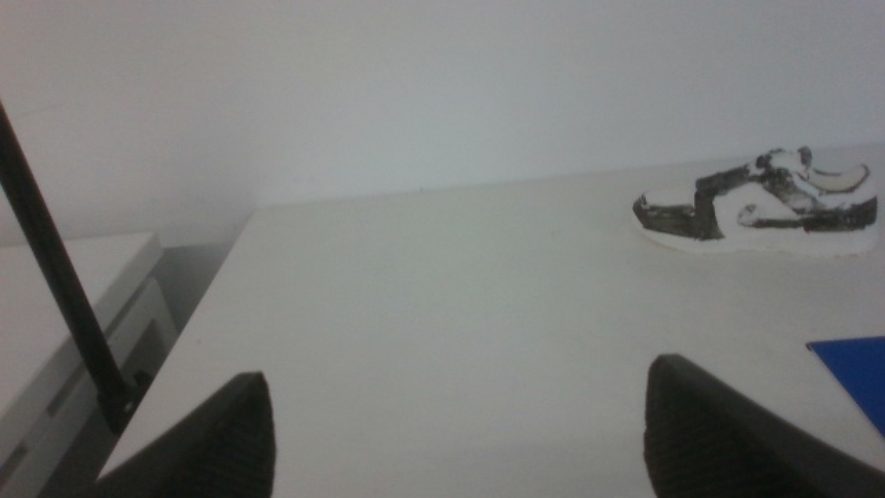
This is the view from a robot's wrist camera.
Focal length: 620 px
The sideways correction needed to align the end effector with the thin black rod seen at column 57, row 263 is 26.2 centimetres left.
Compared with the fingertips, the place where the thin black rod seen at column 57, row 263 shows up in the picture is higher.
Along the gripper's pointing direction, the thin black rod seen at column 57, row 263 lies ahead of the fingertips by 29.4 centimetres.
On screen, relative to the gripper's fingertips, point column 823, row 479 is lower.
